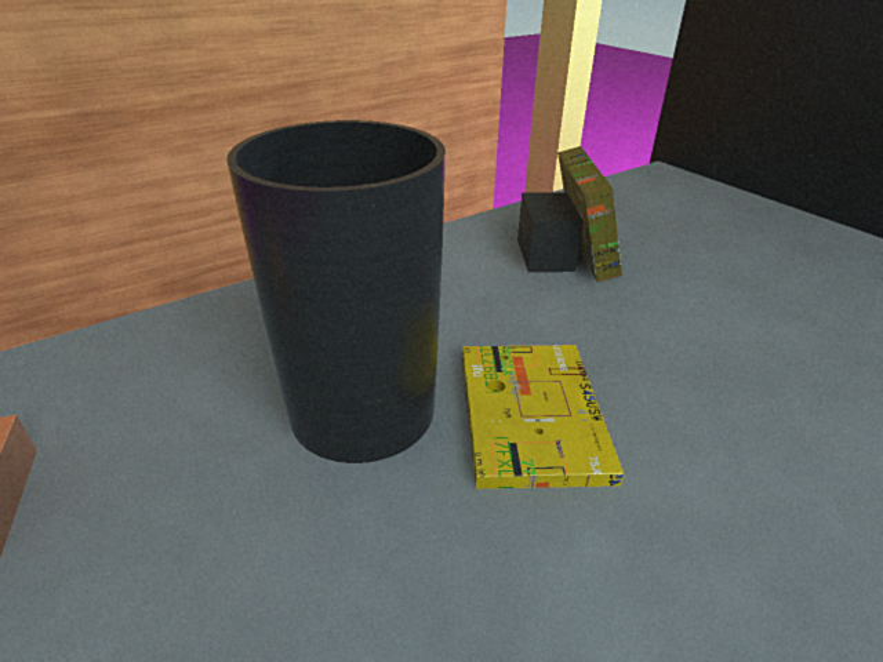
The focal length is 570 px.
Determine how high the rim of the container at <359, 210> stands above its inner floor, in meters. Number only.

0.149

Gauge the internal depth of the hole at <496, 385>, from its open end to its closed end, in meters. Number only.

0.007

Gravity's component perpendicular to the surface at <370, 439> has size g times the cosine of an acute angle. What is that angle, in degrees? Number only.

87

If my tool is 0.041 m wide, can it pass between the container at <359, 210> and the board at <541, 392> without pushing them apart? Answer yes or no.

no

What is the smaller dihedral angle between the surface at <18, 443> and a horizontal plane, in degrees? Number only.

90

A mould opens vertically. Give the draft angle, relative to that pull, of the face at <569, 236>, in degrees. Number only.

0

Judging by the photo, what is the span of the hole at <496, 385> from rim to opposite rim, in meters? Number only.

0.011

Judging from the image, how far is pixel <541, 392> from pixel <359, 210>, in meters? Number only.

0.172

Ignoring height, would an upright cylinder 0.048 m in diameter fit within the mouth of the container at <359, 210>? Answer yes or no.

yes

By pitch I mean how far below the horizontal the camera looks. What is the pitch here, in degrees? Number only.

35

